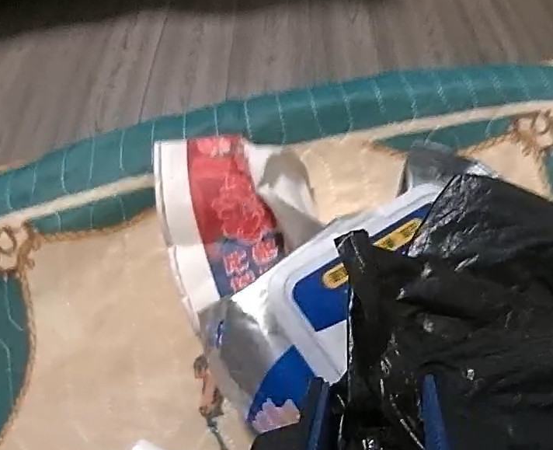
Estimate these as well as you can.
<question>What's the distance from my viewpoint to the crumpled black plastic bag at pixel (505, 289)?
Options: 5 inches | 8 inches</question>
<answer>5 inches</answer>
<question>In terms of distance to the camera, which is greater: the spot at pixel (537, 127) or the spot at pixel (14, 68)?
Options: the spot at pixel (14, 68) | the spot at pixel (537, 127)</question>
<answer>the spot at pixel (14, 68)</answer>
<question>Report the point-to-point distance between the crumpled black plastic bag at pixel (505, 289) and the spot at pixel (537, 127).
Options: 7 inches | 12 inches</question>
<answer>7 inches</answer>
<question>Estimate, in the real 3D scene, the distance from the patterned mat at pixel (70, 305) to the spot at pixel (237, 262).
Options: 32 inches | 16 inches | 8 inches | 4 inches</question>
<answer>4 inches</answer>
<question>Tell me the distance from the camera to the patterned mat at pixel (70, 305).
Options: 9 inches | 15 inches | 6 inches | 4 inches</question>
<answer>9 inches</answer>
<question>Give the depth of the spot at pixel (249, 308) relative to the camera.
Options: 4 inches | 23 inches | 13 inches | 7 inches</question>
<answer>7 inches</answer>
